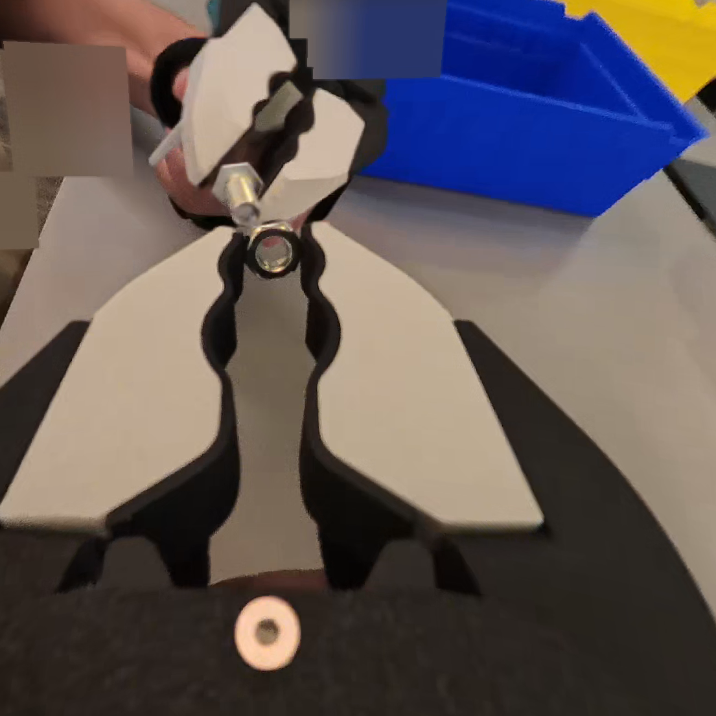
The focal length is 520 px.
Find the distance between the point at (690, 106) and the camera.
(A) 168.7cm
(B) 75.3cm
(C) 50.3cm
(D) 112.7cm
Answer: (B)
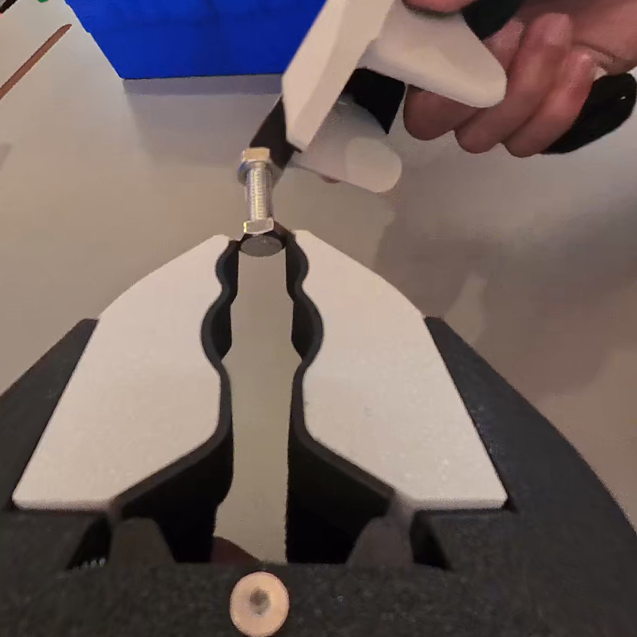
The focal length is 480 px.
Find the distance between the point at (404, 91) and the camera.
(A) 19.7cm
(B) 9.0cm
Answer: (A)
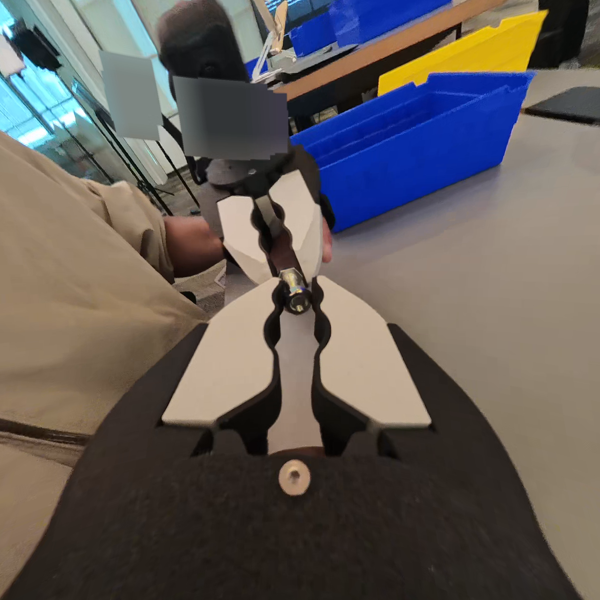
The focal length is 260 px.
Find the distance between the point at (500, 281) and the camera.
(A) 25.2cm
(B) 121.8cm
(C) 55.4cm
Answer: (A)
